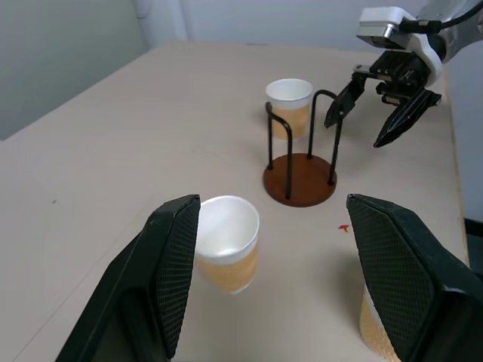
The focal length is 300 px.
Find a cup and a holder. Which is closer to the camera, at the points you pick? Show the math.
Cup: at (229, 222), depth ≈ 31.7 cm
Holder: at (314, 181), depth ≈ 42.0 cm
Comparison: 31.7 < 42.0
Answer: cup
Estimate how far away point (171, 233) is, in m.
0.074
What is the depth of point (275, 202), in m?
0.408
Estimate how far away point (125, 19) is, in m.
0.973
